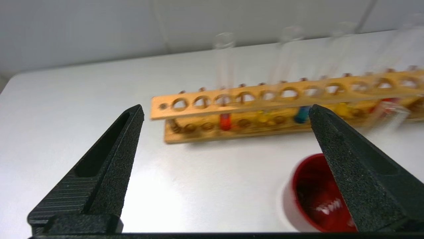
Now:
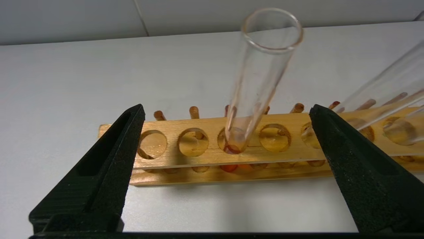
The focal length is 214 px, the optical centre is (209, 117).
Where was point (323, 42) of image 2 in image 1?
[291, 49]
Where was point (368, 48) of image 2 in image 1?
[323, 51]
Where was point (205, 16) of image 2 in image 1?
[208, 37]
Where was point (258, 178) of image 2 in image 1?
[245, 133]
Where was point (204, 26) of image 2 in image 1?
[208, 44]
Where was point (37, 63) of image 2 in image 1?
[95, 75]
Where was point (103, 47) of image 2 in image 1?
[139, 62]
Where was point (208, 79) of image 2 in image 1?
[212, 78]
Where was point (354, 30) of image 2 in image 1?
[314, 40]
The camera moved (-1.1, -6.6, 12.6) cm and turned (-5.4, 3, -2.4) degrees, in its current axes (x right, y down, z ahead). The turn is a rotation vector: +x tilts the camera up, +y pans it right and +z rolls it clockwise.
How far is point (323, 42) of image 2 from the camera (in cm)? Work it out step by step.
Same point in image 1: (291, 49)
Lens distortion: small
With the camera's turn undone = (291, 49) rotated by (5.4, -3, 2.4) degrees = (284, 31)
Shift in x = 284 - 323 = -39 px
Pixels from centre = 284 - 209 = 75 px
Depth = (focal length * move right - pixels from centre * move ahead) / shift = (214 * (-1.1) - 75 * 12.6) / (-39) = (-235.4 - 945) / (-39) = -1180.4 / (-39) = 30.3 cm
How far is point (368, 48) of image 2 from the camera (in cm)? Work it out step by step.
Same point in image 1: (323, 51)
Lens distortion: small
With the camera's turn undone = (323, 51) rotated by (5.4, -3, 2.4) degrees = (316, 35)
Shift in x = 316 - 368 = -52 px
Pixels from centre = 316 - 209 = 107 px
Depth = (focal length * move right - pixels from centre * move ahead) / shift = (214 * (-1.1) - 107 * 12.6) / (-52) = (-235.4 - 1348.2) / (-52) = -1583.6 / (-52) = 30.5 cm
